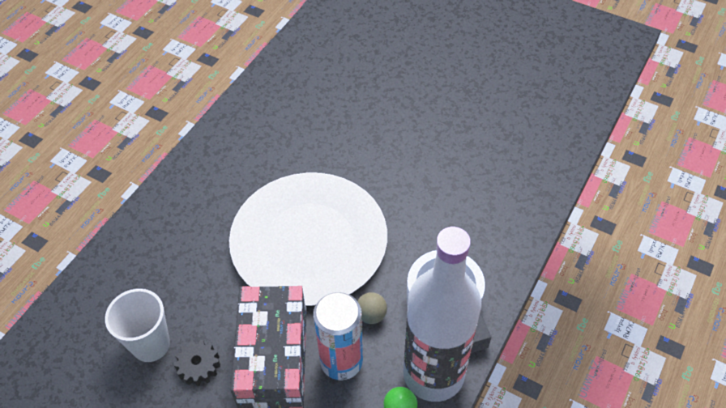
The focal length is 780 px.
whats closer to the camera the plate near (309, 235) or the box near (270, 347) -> box
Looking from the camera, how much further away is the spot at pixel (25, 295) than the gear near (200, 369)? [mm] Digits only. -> 912
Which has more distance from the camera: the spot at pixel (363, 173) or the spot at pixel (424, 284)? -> spot at pixel (363, 173)
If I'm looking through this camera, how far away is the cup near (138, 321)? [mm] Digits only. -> 980
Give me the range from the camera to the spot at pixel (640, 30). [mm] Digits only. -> 1310
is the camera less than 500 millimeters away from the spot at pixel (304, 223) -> No
